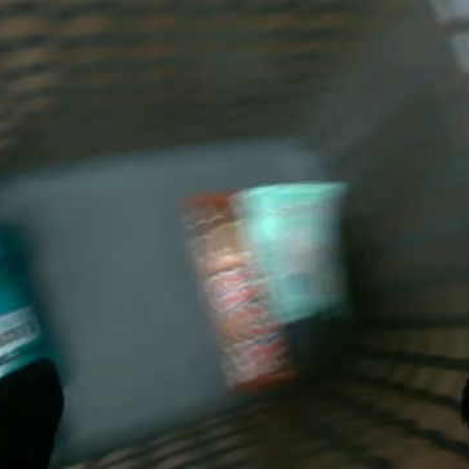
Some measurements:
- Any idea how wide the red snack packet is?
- Looks like 2.0 inches.
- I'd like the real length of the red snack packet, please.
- 6.8 inches end to end.
